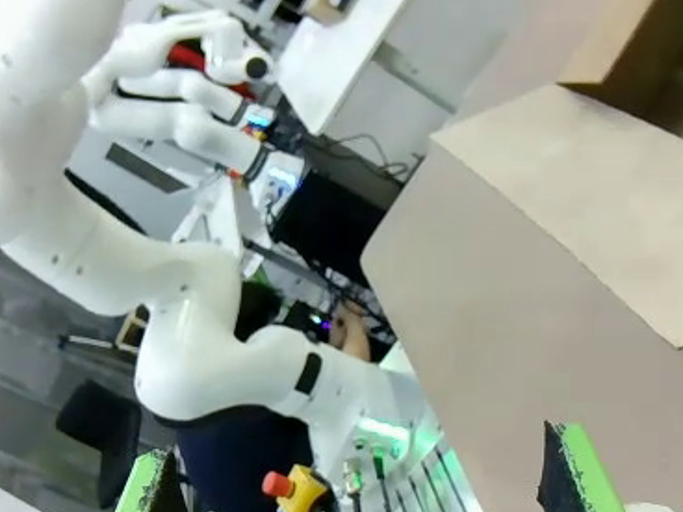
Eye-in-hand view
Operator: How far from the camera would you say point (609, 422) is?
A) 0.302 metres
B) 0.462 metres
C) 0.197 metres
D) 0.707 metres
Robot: B)
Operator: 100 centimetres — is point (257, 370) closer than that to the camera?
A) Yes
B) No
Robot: A)
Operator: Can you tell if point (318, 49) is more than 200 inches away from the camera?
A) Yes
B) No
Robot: B)
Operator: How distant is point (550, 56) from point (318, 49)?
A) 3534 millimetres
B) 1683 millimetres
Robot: B)
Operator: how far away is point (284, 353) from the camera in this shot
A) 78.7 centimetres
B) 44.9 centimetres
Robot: A)
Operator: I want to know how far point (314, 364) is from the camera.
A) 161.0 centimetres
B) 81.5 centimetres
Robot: B)
